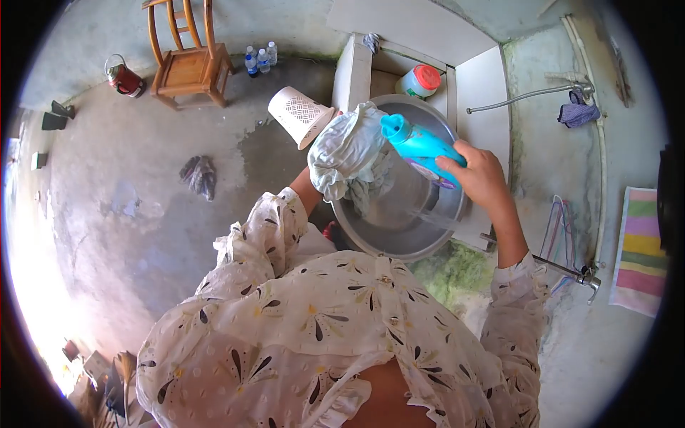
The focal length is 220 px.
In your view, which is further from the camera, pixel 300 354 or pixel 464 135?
pixel 464 135

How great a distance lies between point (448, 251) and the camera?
1109 mm

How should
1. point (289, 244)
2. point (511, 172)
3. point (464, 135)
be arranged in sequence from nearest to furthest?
point (289, 244)
point (511, 172)
point (464, 135)

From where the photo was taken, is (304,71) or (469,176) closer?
(469,176)

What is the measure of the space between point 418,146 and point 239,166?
1.10m

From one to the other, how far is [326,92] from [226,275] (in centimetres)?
128.1

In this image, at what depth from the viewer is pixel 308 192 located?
39.0cm

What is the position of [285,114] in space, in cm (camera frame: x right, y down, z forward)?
(-28.1, -44.0, 103.0)

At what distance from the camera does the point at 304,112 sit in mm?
1018

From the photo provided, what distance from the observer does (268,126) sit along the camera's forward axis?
119.7 centimetres

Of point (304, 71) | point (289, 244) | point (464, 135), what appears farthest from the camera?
point (304, 71)

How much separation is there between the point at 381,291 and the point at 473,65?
1299 mm

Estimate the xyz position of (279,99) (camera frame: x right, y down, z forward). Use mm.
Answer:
(-319, -527, 1019)

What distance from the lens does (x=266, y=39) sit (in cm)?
99.4

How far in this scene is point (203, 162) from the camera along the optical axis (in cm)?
104.7

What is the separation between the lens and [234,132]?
1.14m

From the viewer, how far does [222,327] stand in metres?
0.14

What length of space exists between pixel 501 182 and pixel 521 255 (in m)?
0.12

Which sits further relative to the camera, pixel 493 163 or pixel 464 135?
pixel 464 135

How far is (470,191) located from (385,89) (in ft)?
3.96

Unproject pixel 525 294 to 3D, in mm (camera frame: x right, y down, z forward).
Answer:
(301, 153, 237)

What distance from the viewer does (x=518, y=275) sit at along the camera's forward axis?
24.6 cm

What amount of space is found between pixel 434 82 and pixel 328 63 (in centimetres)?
71.7
